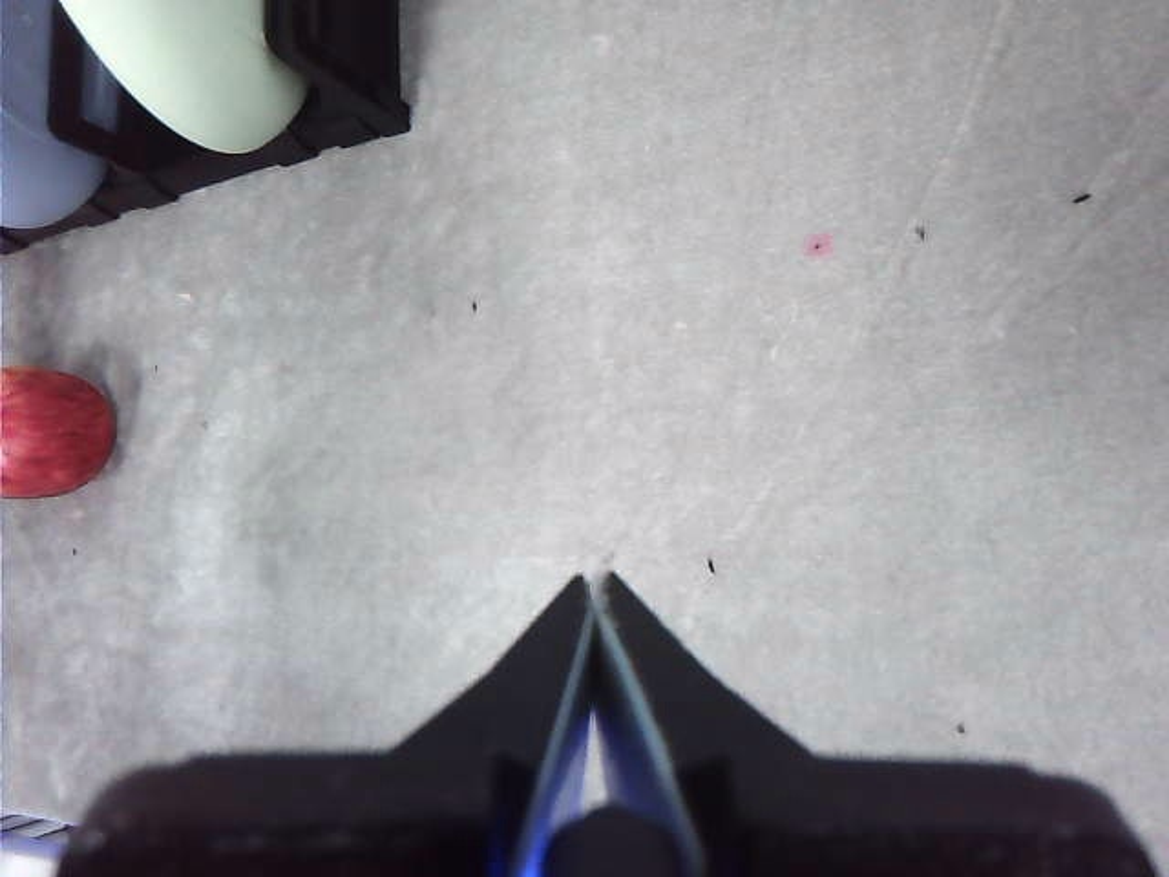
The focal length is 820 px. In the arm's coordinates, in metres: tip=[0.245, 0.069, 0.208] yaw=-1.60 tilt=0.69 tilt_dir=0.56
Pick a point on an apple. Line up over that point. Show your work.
Apple: pixel (55, 415)
Where the gripper would land: (814, 597)
Gap right in the image ≈ -0.388 m
Gap up in the image ≈ 0.090 m
Image right, in the arm's axes = (cos(yaw), sin(yaw)) = (cos(-1.60), sin(-1.60)) = (-0.029, -1.000)
Image up, in the arm's axes = (-sin(yaw), cos(yaw)) = (1.000, -0.029)
Move = gap right × image right + gap up × image up = -0.388 × (-0.029, -1.000) + 0.090 × (1.000, -0.029) = (0.101, 0.385) m
Goal = tip + move = (0.245, 0.069) + (0.101, 0.385) = (0.346, 0.454) m
Distance to move = √(0.101² + 0.385²) = 0.398 m
Lined up to begin with (within 0.02 m)? 0.398 ≥ 0.02, so no
